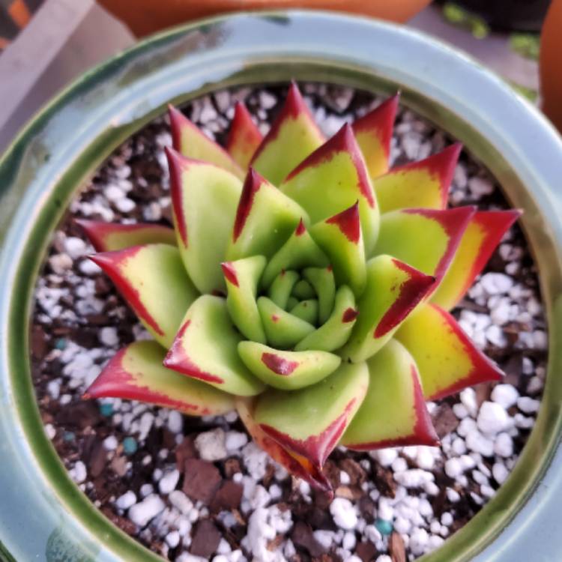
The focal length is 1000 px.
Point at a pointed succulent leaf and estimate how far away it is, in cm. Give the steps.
Position in the image: (156, 383)
Edge pixels: (104, 368), (233, 405)
Span in the image = √((233 - 104)² + (405 - 368)²) = 134 px
Physical span ≈ 2.5 cm
Depth = focal length · physical span / span in the image = 1000 · 2.5 / 134 = 18.7 cm
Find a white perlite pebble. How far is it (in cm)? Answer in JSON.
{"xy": [146, 509], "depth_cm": 19.6}
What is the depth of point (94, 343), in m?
0.213
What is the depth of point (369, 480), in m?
0.202
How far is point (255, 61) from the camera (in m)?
0.226
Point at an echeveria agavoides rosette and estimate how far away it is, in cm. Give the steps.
Position in the image: (302, 285)
Edge pixels: (92, 258), (467, 288)
Span in the image = √((467 - 92)² + (288 - 258)²) = 376 px
Physical span ≈ 7.2 cm
Depth = focal length · physical span / span in the image = 1000 · 7.2 / 376 = 19.1 cm
